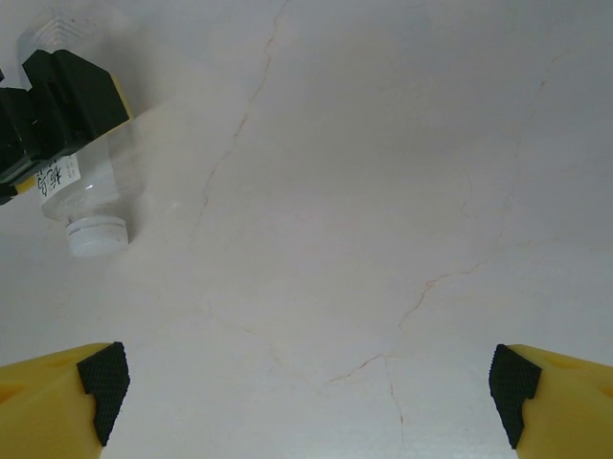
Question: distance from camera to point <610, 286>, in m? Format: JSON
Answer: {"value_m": 0.17}

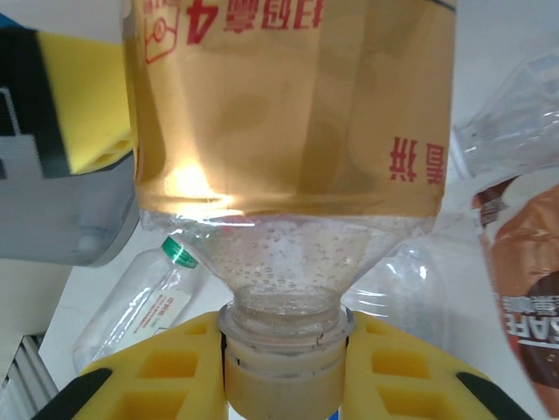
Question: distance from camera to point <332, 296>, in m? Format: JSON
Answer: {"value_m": 0.07}

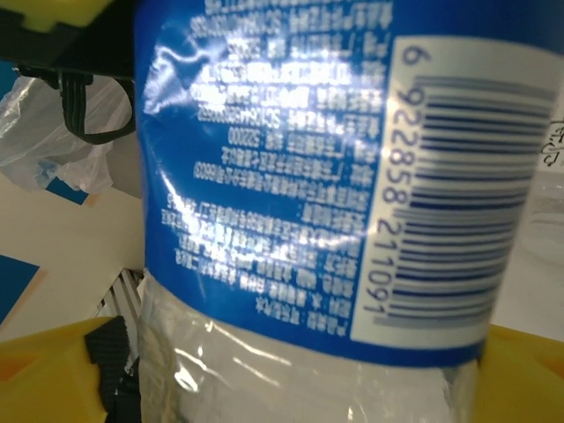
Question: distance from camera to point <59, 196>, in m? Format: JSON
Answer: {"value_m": 0.54}

